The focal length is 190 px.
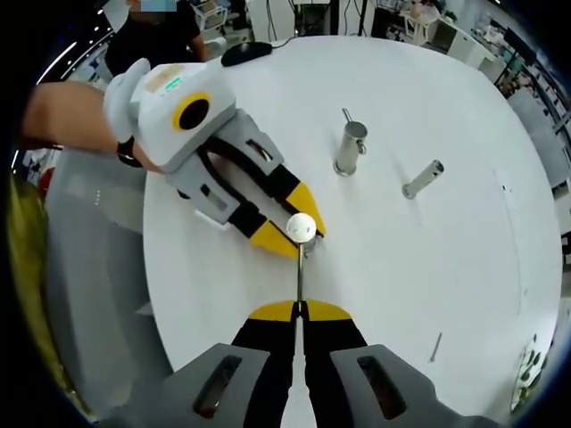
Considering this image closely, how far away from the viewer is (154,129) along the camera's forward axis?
74 mm

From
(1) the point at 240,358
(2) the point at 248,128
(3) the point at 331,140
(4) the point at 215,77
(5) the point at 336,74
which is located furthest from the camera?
(5) the point at 336,74

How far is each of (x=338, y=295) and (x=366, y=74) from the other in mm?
349

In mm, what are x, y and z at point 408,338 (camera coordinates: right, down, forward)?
(121, 130, 145)

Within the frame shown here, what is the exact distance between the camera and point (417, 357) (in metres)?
0.135

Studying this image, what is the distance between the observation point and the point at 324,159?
203 millimetres

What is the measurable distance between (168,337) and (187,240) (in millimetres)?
132

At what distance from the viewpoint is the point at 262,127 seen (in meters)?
0.222

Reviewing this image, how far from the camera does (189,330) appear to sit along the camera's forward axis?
16.2 cm

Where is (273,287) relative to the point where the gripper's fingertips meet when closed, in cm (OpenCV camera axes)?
(-2.5, 0.5, 4.6)

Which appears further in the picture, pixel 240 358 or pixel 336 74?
pixel 336 74

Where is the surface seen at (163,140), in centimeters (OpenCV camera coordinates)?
(-7.4, -4.4, 8.1)

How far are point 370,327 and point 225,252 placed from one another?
0.167 meters

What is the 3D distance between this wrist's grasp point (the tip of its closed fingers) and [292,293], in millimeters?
45

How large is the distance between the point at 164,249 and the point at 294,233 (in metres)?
0.178

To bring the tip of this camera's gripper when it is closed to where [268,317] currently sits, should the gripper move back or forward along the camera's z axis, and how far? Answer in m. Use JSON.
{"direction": "back", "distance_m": 0.043}

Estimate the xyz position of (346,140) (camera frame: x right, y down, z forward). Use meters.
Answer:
(0.043, -0.065, 0.146)

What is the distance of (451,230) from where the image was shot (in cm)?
17.0

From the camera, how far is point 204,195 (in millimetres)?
131

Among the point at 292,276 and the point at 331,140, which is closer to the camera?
the point at 292,276

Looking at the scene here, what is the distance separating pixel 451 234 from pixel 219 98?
10.33 inches

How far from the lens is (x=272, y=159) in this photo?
146 millimetres

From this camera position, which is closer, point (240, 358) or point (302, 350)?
point (240, 358)

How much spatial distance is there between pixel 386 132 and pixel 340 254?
170 millimetres

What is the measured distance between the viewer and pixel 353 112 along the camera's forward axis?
22.0cm

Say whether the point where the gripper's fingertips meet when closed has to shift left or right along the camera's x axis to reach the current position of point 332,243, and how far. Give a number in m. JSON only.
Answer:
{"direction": "right", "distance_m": 0.032}

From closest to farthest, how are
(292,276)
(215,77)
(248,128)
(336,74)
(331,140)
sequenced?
(215,77) < (248,128) < (292,276) < (331,140) < (336,74)
